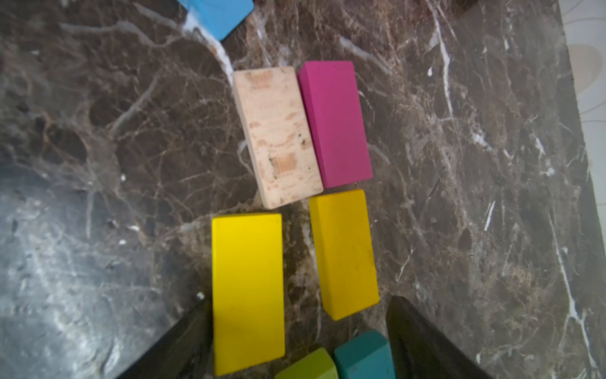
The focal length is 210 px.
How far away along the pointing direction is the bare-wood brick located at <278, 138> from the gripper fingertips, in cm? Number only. 3.7
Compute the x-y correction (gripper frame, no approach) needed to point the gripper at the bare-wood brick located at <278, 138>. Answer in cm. left 1.2 / up 6.3
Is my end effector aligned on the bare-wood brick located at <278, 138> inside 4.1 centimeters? No.
